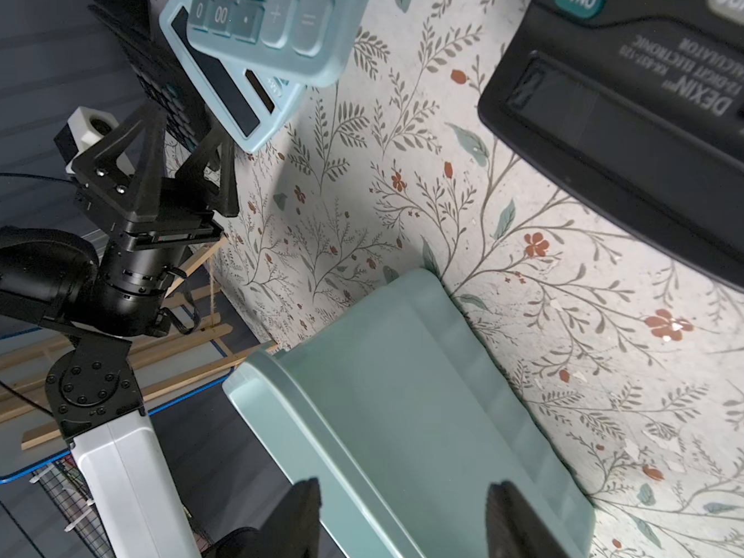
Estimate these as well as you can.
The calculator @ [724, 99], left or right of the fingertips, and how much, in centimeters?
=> It comes to 9.8 centimeters right.
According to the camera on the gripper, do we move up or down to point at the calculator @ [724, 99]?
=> In the picture, up.
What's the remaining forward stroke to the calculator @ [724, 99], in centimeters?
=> About 6.7 centimeters.
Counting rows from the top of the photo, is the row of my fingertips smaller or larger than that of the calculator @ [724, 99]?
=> The row number is larger for the fingertips.
